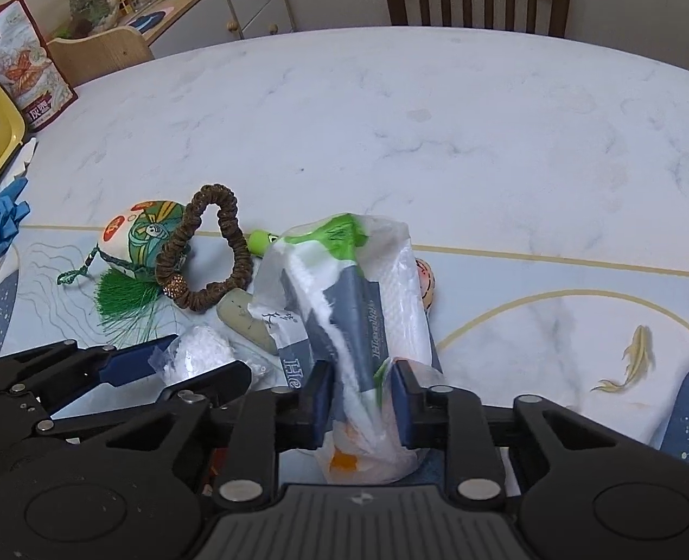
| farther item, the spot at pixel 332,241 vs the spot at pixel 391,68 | The spot at pixel 391,68. |
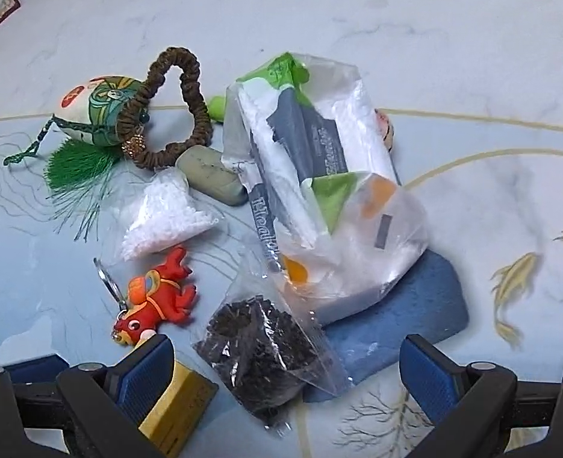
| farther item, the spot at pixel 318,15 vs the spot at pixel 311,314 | The spot at pixel 318,15. |
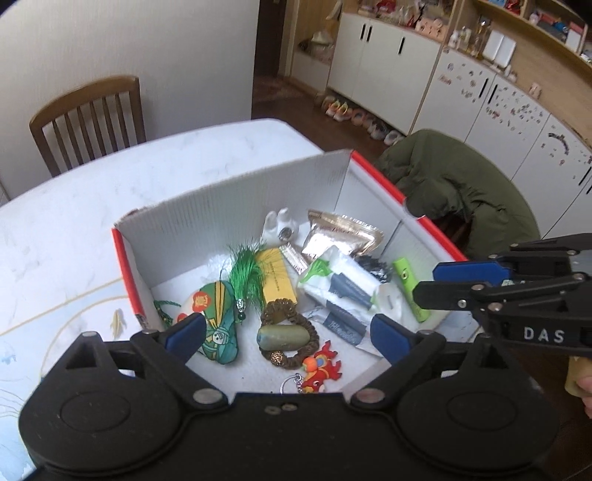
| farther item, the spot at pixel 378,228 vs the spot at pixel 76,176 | The spot at pixel 76,176. |
